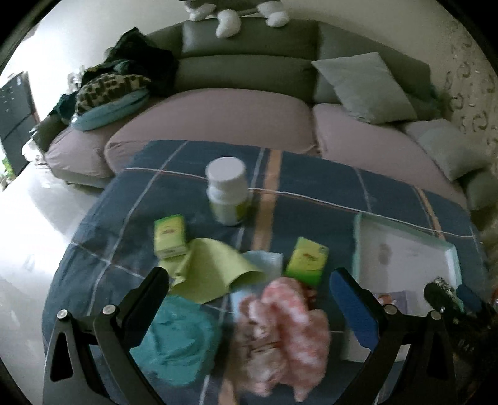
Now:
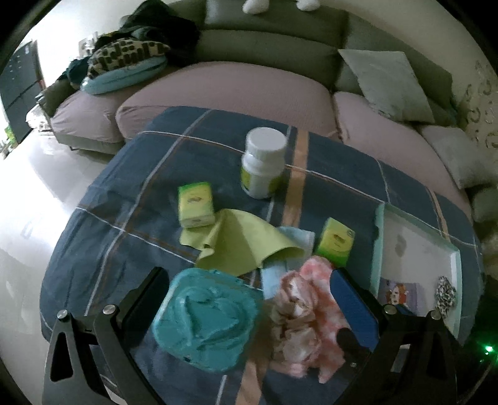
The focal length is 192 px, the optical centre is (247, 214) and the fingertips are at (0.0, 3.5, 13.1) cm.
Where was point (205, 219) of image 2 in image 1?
[178, 250]
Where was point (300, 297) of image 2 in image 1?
[258, 320]
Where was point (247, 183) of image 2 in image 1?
[216, 212]
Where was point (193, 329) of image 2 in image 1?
[157, 346]
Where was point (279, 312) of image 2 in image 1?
[244, 334]
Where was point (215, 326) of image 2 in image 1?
[175, 344]
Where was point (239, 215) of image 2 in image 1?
[209, 244]
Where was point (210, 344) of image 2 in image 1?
[172, 360]
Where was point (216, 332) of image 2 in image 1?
[176, 350]
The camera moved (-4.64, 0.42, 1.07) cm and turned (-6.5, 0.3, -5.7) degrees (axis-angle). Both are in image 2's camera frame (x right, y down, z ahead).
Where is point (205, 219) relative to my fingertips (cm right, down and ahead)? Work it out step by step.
In image 1: (178, 250)
Lens distortion: too large to triangulate
Estimated depth: about 24.0 cm
Right of the camera: about -5.4 cm
Down from the camera: about 0.7 cm
From the fingertips = (right, down, depth) - fingertips = (-5.4, 0.7, 24.0) - (0.0, 3.5, 13.1) = (-5.4, -2.8, 10.9) cm
Between the fingers? no
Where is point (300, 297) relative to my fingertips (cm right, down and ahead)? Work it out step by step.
In image 1: (258, 320)
Lens distortion: too large to triangulate
Estimated depth: about 15.2 cm
Right of the camera: about 4.6 cm
Down from the camera: about 7.3 cm
From the fingertips = (right, down, depth) - fingertips = (4.6, 7.3, 15.2) - (0.0, 3.5, 13.1) = (4.6, 3.8, 2.1) cm
Between the fingers? no
